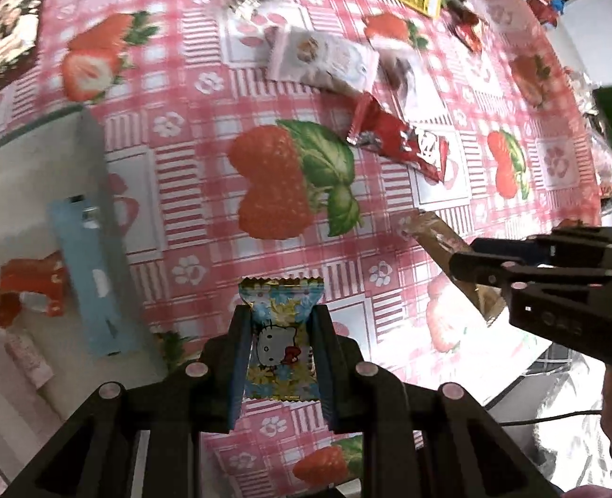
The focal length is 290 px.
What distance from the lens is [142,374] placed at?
149 millimetres

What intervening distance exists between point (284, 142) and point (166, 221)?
0.295ft

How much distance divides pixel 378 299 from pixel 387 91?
0.537 feet

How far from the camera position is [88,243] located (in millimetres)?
129

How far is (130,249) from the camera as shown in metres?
0.153

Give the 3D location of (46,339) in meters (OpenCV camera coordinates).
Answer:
(-0.168, 0.062, 0.126)

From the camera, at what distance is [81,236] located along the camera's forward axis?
0.419 ft

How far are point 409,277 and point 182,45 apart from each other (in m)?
0.241

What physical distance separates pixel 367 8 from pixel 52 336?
14.67 inches

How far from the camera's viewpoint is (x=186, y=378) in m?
0.070

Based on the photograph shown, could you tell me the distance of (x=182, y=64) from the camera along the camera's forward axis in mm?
158

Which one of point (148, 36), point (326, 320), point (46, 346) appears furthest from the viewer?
point (148, 36)

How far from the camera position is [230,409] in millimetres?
66

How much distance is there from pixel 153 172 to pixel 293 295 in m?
0.117

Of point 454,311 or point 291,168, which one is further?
point 454,311

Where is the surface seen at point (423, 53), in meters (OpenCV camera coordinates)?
(0.120, -0.189, 0.222)

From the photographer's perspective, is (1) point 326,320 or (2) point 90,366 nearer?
(1) point 326,320

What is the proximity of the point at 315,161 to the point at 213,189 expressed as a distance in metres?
0.069

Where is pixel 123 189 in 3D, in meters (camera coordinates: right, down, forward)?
(-0.111, -0.036, 0.150)

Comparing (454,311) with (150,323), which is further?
(454,311)

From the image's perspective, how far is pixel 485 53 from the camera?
25.9 cm

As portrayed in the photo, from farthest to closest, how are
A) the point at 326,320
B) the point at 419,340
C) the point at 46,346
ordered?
the point at 419,340 → the point at 46,346 → the point at 326,320

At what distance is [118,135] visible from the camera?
14.7 cm
